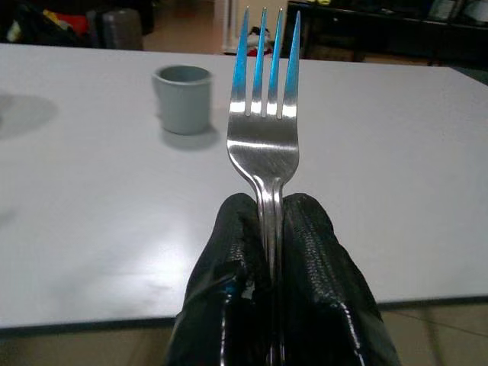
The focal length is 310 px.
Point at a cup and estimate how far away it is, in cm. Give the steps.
Pixel: (181, 85)
Edge pixels: (158, 99), (210, 99)
Apparent size = 210 - 158 = 52 px
True size ≈ 7.0 cm
Depth = focal length × true size / apparent size = 310 × 7.0 / 52 = 41.7 cm
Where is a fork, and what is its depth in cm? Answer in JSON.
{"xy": [261, 133], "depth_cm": 11.7}
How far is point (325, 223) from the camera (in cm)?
7.8
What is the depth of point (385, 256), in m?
0.296
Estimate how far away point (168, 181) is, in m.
0.362
